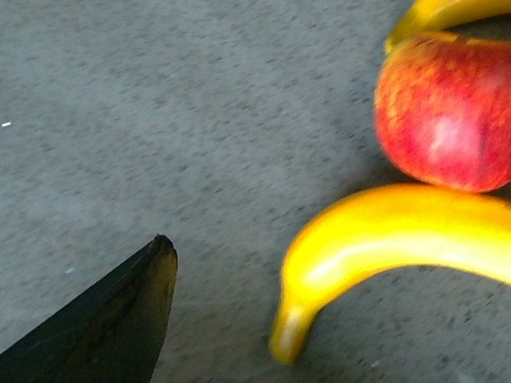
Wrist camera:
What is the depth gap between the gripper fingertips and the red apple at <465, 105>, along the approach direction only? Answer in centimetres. About 8.9 cm
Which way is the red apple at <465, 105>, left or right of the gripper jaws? Right
